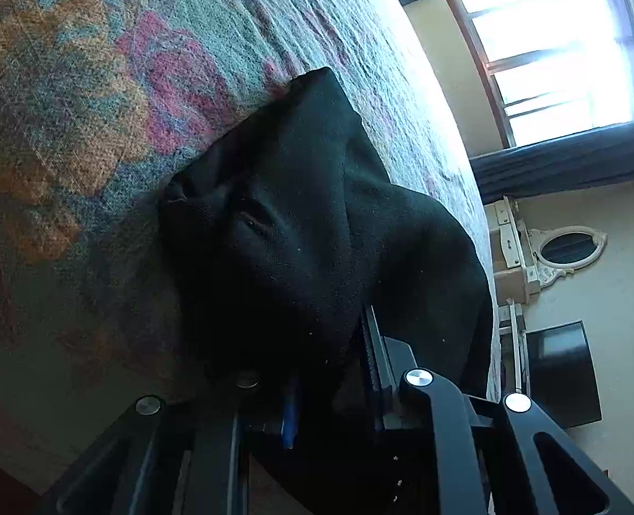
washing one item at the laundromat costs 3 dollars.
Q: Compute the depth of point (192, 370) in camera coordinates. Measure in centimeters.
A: Estimated at 10.1 centimeters.
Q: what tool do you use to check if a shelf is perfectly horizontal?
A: a spirit level
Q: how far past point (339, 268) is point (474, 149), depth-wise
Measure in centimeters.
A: Approximately 285.0 centimeters.
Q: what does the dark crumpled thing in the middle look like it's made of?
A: it looks like it's made of soft fabric.
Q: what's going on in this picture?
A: a black gripper is reaching toward a crumpled piece of black cloth on a bed, with a window, a mirror and a dark screen in the background.
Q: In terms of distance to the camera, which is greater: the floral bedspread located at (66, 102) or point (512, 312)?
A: Point (512, 312), by depth.
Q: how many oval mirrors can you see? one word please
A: one
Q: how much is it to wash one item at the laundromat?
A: it costs 3 dollars.
